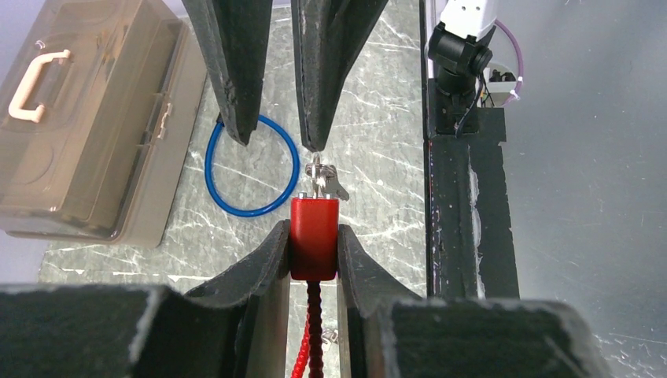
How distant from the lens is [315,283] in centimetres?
12.5

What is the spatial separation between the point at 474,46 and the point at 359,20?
0.417 metres

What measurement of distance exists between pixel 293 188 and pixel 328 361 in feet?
0.917

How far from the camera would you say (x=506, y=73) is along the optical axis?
0.600 meters

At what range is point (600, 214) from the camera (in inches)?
19.61

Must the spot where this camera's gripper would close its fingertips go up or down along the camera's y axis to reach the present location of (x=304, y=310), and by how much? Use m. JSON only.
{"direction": "down", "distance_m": 0.167}

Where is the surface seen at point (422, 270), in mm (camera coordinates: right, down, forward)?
(137, 120, 516)

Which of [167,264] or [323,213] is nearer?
[323,213]

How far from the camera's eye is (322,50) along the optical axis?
3.85 inches

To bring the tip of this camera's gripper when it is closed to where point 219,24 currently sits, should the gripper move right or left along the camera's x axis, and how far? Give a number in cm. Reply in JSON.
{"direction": "left", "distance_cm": 2.7}

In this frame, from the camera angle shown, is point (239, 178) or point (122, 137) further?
point (239, 178)

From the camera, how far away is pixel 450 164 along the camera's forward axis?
56.4 cm

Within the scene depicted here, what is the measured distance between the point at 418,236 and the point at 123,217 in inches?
17.71

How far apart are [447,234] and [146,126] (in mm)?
518

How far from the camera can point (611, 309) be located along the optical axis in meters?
0.455

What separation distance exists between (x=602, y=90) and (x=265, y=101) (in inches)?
23.55

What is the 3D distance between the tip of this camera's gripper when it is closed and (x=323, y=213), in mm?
27

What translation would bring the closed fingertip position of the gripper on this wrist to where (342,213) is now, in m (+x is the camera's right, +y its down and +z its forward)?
(0.023, 0.019, 0.419)

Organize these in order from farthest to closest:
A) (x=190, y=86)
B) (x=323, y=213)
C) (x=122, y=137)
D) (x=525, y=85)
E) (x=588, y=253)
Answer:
1. (x=190, y=86)
2. (x=525, y=85)
3. (x=122, y=137)
4. (x=588, y=253)
5. (x=323, y=213)

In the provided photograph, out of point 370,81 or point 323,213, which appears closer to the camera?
point 323,213

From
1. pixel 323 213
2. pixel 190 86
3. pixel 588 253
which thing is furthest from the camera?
pixel 190 86

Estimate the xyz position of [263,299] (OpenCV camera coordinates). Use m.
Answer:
(-0.016, 0.025, 0.078)

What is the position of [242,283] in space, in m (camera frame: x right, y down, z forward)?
(-0.022, 0.022, 0.082)

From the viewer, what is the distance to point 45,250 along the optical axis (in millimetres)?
641

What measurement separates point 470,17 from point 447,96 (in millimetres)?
160

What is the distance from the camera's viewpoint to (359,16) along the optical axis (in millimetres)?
119

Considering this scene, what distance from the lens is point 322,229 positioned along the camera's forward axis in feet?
0.407
